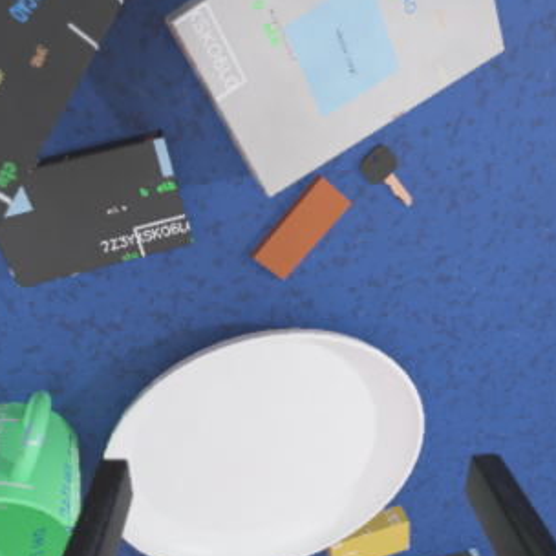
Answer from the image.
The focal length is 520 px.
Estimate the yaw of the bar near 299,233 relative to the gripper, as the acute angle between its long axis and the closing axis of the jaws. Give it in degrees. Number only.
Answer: 48
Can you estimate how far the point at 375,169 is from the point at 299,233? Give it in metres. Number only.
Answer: 0.06
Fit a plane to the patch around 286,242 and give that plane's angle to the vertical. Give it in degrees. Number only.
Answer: 90
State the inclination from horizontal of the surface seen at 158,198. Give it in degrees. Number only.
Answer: 0
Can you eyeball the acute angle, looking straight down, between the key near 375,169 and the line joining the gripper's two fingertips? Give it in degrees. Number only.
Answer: 48
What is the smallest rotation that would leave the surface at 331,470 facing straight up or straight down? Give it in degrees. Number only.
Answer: 0
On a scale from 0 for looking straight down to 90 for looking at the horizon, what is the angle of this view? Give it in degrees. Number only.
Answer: 31
